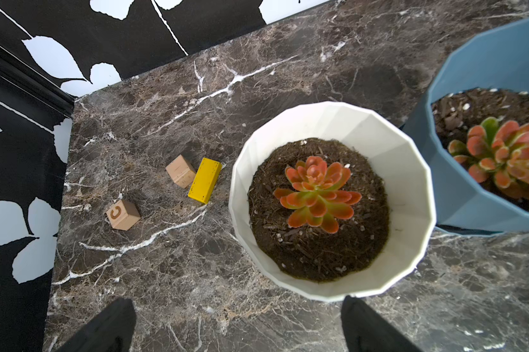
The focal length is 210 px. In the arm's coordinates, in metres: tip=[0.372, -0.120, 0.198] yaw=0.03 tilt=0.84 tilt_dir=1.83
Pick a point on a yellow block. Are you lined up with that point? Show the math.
Yellow block: pixel (208, 170)
Where the gripper would land, going straight down: (273, 282)
Gap right in the picture ~ -0.083 m
Gap up in the picture ~ 0.140 m
Picture right, in the arm's axes = (cos(yaw), sin(yaw)) = (cos(0.03), sin(0.03)) = (1.000, 0.030)
Picture up, in the arm's axes = (-sin(yaw), cos(yaw)) = (-0.030, 1.000)
Move = gap right * picture right + gap up * picture up = -0.083 * (1.000, 0.030) + 0.140 * (-0.030, 1.000) = (-0.087, 0.138) m
Goal = tip + move = (0.372, -0.120) + (-0.087, 0.138) = (0.285, 0.018) m
Length of the move = sqrt((-0.087)**2 + 0.138**2) = 0.163 m
Lined up (within 0.02 m)? 0.163 >= 0.02, so no
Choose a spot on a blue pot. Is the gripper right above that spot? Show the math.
Blue pot: pixel (468, 209)
Where the gripper would land, going straight down: (273, 282)
Gap right in the picture ~ 0.149 m
Gap up in the picture ~ 0.052 m
Picture right, in the arm's axes = (cos(yaw), sin(yaw)) = (cos(0.03), sin(0.03)) = (1.000, 0.030)
Picture up, in the arm's axes = (-sin(yaw), cos(yaw)) = (-0.030, 1.000)
Move = gap right * picture right + gap up * picture up = 0.149 * (1.000, 0.030) + 0.052 * (-0.030, 1.000) = (0.147, 0.056) m
Goal = tip + move = (0.372, -0.120) + (0.147, 0.056) = (0.519, -0.064) m
Length of the move = sqrt(0.147**2 + 0.056**2) = 0.157 m
Lined up (within 0.02 m)? 0.157 >= 0.02, so no
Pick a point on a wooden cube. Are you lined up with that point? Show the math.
Wooden cube: pixel (181, 171)
Where the gripper would land, going straight down: (273, 282)
Gap right in the picture ~ -0.119 m
Gap up in the picture ~ 0.135 m
Picture right, in the arm's axes = (cos(yaw), sin(yaw)) = (cos(0.03), sin(0.03)) = (1.000, 0.030)
Picture up, in the arm's axes = (-sin(yaw), cos(yaw)) = (-0.030, 1.000)
Move = gap right * picture right + gap up * picture up = -0.119 * (1.000, 0.030) + 0.135 * (-0.030, 1.000) = (-0.123, 0.131) m
Goal = tip + move = (0.372, -0.120) + (-0.123, 0.131) = (0.249, 0.011) m
Length of the move = sqrt((-0.123)**2 + 0.131**2) = 0.180 m
Lined up (within 0.02 m)? 0.180 >= 0.02, so no
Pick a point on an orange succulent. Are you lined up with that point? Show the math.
Orange succulent: pixel (319, 202)
Where the gripper would land, going straight down: (273, 282)
Gap right in the picture ~ 0.049 m
Gap up in the picture ~ 0.061 m
Picture right, in the arm's axes = (cos(yaw), sin(yaw)) = (cos(0.03), sin(0.03)) = (1.000, 0.030)
Picture up, in the arm's axes = (-sin(yaw), cos(yaw)) = (-0.030, 1.000)
Move = gap right * picture right + gap up * picture up = 0.049 * (1.000, 0.030) + 0.061 * (-0.030, 1.000) = (0.047, 0.062) m
Goal = tip + move = (0.372, -0.120) + (0.047, 0.062) = (0.419, -0.058) m
Length of the move = sqrt(0.047**2 + 0.062**2) = 0.078 m
Lined up (within 0.02 m)? 0.078 >= 0.02, so no
